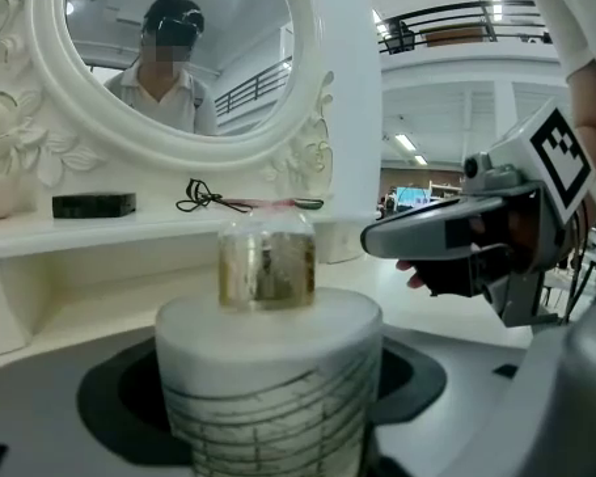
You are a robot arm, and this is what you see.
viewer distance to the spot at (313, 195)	43.3 centimeters
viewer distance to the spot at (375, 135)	73.5 centimeters
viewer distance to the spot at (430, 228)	12.8 centimeters
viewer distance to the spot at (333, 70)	40.6 centimeters
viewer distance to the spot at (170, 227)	12.6 centimeters
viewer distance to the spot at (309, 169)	39.8 centimeters
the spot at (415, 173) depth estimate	595.1 centimeters
